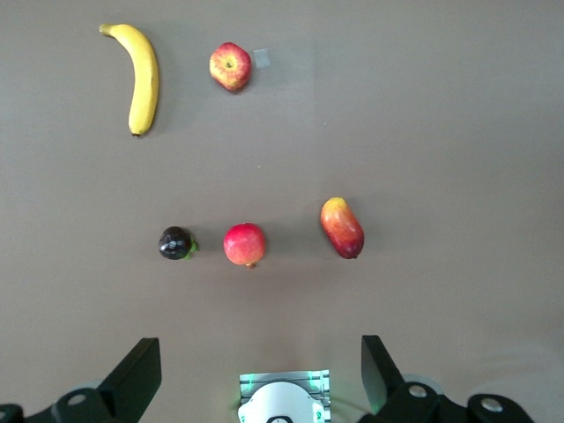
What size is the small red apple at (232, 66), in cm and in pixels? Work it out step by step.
Real size ≈ 7.1 cm
Opposite edges: (213, 52), (249, 79)
Size in pixels = √((249 − 213)² + (79 − 52)²) = 45 px
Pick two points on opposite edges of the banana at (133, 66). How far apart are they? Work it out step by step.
Real size ≈ 16.7 cm
Opposite edges: (121, 24), (151, 122)
Size in pixels = √((151 − 121)² + (122 − 24)²) = 102 px
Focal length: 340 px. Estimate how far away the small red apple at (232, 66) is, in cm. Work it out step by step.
Depth = focal length × real size ÷ size in pixels = 340 × 7.1 ÷ 45 = 53.6 cm
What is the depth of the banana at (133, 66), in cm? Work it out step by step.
Depth = focal length × real size ÷ size in pixels = 340 × 16.7 ÷ 102 = 55.7 cm
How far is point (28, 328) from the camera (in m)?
0.715
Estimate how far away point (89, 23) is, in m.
0.590
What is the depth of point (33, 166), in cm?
64.1
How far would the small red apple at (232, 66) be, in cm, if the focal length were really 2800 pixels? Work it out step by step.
Depth = focal length × real size ÷ size in pixels = 2800 × 7.1 ÷ 45 = 441.8 cm
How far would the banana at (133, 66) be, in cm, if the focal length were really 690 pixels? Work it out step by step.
Depth = focal length × real size ÷ size in pixels = 690 × 16.7 ÷ 102 = 113.0 cm
